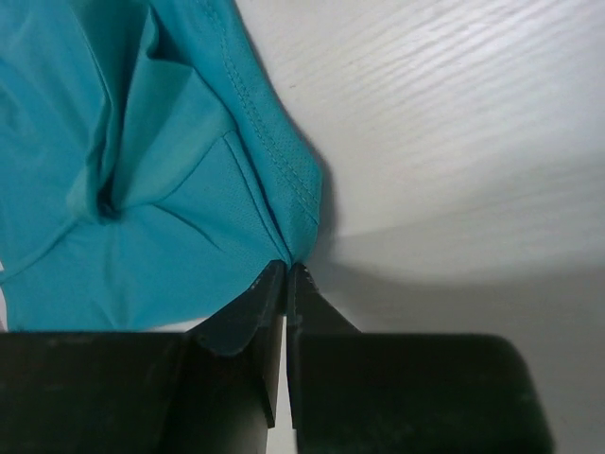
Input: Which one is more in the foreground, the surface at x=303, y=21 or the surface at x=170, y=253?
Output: surface at x=303, y=21
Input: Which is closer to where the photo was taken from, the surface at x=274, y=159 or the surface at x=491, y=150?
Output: surface at x=491, y=150
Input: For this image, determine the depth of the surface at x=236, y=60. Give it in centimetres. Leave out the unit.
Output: 15.2
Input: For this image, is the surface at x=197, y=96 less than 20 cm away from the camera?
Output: yes
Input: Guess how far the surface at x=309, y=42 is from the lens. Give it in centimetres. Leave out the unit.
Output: 13.8
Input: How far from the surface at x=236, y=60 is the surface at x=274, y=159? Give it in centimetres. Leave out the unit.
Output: 4.4
